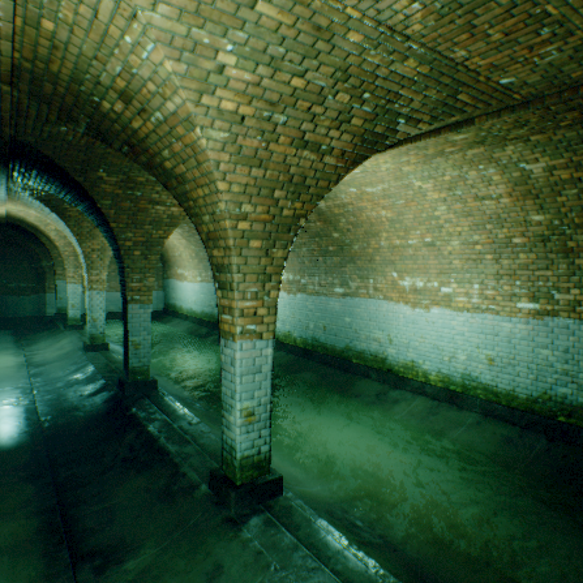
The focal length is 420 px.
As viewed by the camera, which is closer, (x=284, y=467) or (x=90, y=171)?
(x=284, y=467)

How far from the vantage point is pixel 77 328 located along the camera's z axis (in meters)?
17.3

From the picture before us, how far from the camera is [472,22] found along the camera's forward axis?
2838 mm

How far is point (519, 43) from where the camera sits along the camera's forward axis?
10.0 feet

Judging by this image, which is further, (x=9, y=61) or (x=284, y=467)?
(x=284, y=467)

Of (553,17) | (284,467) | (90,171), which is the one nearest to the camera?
(553,17)

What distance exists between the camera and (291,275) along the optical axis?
41.9ft

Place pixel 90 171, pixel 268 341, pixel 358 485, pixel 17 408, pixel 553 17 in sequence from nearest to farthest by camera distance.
pixel 553 17, pixel 268 341, pixel 358 485, pixel 90 171, pixel 17 408

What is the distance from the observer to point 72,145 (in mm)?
6454

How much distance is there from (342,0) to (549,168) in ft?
13.8

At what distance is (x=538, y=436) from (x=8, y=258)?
2233cm

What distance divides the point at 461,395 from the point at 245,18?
283 inches

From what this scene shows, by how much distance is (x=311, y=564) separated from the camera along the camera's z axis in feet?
12.2

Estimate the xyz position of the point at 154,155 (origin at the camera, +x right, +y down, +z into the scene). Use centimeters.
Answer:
(-141, -143, 451)

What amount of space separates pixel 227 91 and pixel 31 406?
29.7ft

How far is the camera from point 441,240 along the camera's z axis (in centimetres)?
782

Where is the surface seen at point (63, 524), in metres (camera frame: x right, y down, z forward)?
(-2.64, 2.73, 5.20)

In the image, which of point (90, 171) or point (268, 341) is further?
point (90, 171)

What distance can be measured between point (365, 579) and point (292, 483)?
2.06 metres

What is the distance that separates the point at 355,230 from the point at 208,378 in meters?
5.77

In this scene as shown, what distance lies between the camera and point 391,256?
9091 millimetres

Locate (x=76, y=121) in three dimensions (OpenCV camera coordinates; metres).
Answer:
(-2.36, -1.89, 4.85)

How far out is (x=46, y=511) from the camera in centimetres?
555
